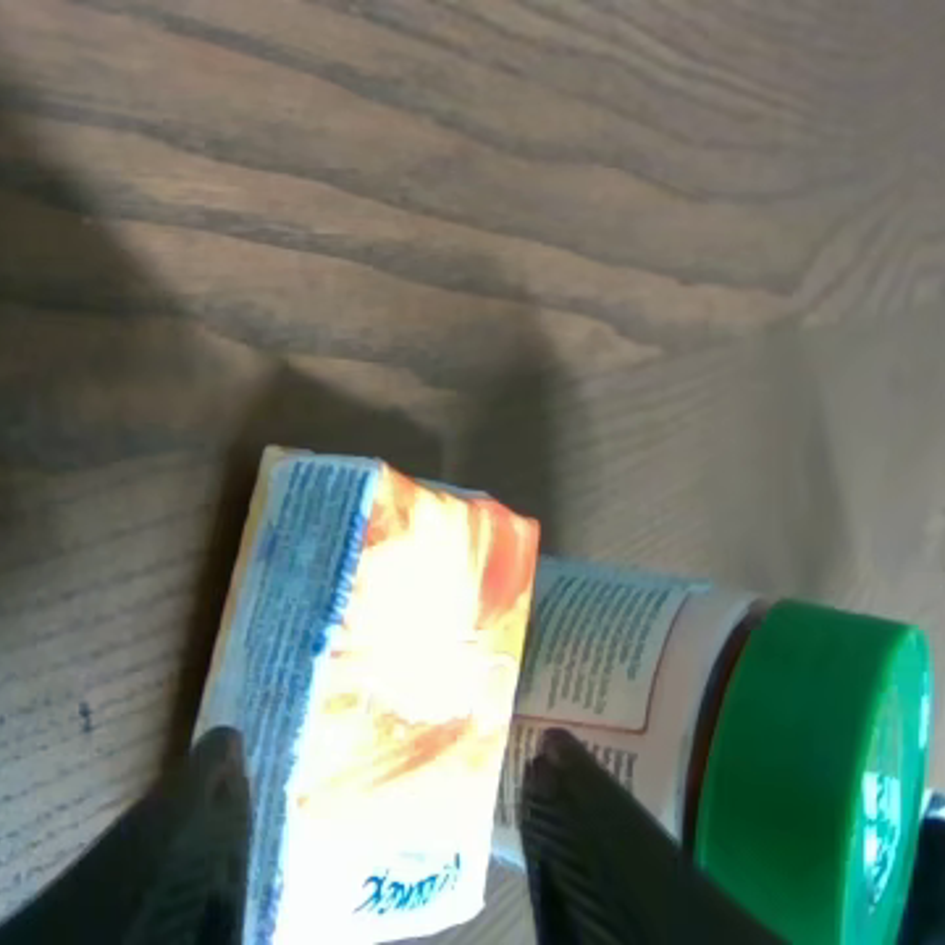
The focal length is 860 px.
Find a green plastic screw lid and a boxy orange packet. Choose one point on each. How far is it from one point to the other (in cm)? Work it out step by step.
Green plastic screw lid: at (807, 828), depth ≈ 12.4 cm
Boxy orange packet: at (368, 644), depth ≈ 11.8 cm
Gap in the image plane ≈ 7.0 cm
Depth gap = 12.4 − 11.8 = 0.6 cm
Straight-line distance = √(gap in the image plane² + depth gap²) = √(7.0² + 0.6²) = 7.0 cm
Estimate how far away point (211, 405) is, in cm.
13.4
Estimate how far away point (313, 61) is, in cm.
14.3
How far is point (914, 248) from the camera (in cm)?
51.8
